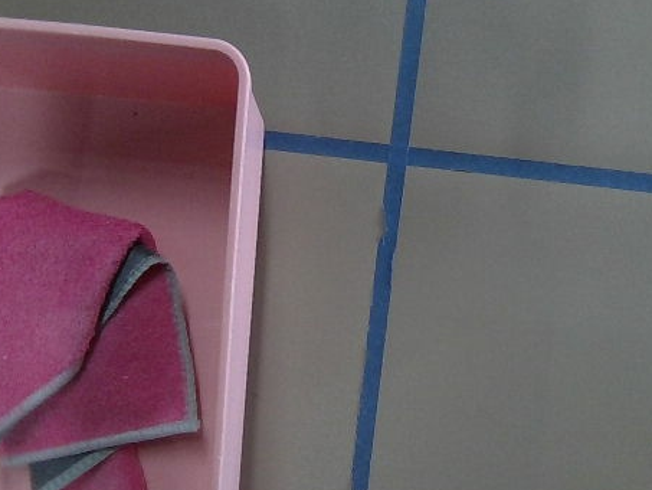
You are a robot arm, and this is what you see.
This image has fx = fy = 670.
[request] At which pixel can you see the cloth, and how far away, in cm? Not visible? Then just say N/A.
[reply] (68, 358), 33 cm
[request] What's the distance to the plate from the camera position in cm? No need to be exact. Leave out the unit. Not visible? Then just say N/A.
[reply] N/A
